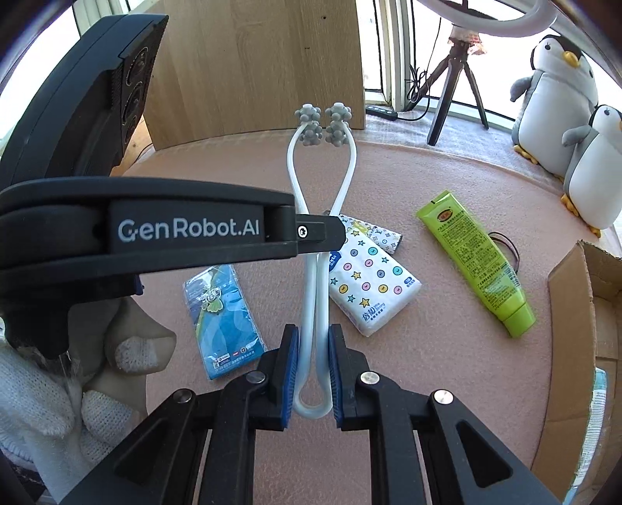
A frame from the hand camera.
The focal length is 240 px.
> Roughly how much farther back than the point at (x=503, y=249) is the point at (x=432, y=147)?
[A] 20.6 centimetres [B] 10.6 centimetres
[B]
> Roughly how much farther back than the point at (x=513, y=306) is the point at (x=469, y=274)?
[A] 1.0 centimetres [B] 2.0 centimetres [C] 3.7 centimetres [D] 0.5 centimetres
[C]
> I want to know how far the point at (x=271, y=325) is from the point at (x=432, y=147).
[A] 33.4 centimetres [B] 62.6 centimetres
[A]
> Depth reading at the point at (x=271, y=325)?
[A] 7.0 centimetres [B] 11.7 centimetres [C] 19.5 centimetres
[C]
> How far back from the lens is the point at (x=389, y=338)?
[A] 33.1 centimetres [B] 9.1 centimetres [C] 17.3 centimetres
[C]
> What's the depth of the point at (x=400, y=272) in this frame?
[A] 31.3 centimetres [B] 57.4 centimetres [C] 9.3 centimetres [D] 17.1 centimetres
[D]
